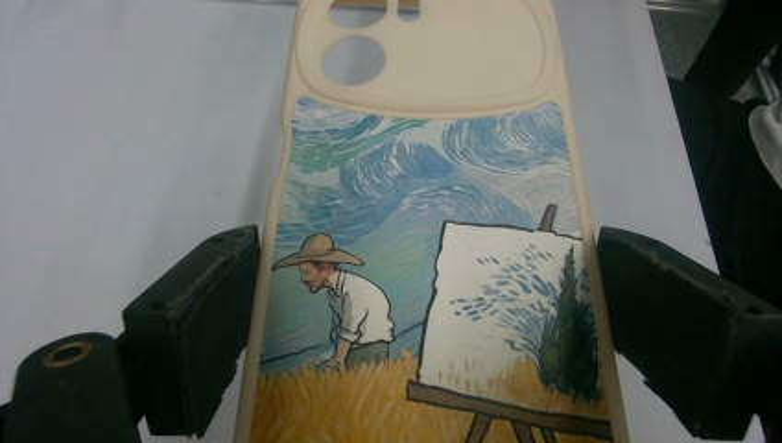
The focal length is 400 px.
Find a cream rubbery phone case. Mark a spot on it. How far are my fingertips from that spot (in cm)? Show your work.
Where the fingertips would meet: pixel (425, 248), depth ≈ 11.4 cm
Cream rubbery phone case: pixel (430, 336), depth ≈ 8.2 cm
Ahead = object depth - fingertip depth = 8.2 - 11.4 = -3.2 cm
Right of the fingertips ≈ -0.1 cm
Down from the fingertips ≈ 1.6 cm
Distance = sqrt(ahead^2 + right^2 + down^2) = sqrt((-3.2)^2 + (-0.1)^2 + 1.6^2) = 3.6 cm
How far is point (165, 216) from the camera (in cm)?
20.5
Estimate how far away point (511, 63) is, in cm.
11.0
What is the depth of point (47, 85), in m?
0.23
